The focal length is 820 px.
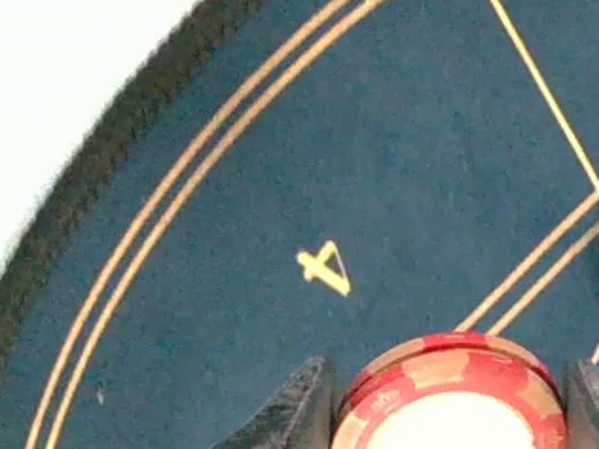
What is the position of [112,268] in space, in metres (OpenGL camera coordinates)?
(-0.044, -0.011, -0.213)

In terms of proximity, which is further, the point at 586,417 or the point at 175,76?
the point at 175,76

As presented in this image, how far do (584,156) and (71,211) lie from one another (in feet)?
0.415

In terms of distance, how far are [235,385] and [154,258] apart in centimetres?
3.9

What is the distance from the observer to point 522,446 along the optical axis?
122mm

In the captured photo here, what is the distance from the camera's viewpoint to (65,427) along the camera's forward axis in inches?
8.83

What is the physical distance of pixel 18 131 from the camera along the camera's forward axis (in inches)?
8.19

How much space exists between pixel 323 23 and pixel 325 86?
0.014 metres

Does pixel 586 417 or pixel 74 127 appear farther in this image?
pixel 74 127

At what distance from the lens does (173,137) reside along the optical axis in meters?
0.204

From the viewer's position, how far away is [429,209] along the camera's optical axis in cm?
20.5

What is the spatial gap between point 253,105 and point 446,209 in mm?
53

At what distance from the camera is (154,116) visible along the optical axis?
20.3 centimetres

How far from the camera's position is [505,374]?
0.394ft

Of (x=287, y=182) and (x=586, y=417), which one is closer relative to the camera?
(x=586, y=417)

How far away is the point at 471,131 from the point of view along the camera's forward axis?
0.200 meters

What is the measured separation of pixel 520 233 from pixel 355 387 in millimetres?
96

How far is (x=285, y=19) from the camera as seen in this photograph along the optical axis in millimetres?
196

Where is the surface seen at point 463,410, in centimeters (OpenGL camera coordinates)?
(2.5, -2.8, -12.1)

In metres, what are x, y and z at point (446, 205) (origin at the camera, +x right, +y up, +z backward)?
(0.037, 0.005, -0.205)

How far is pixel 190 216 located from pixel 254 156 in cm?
2.2
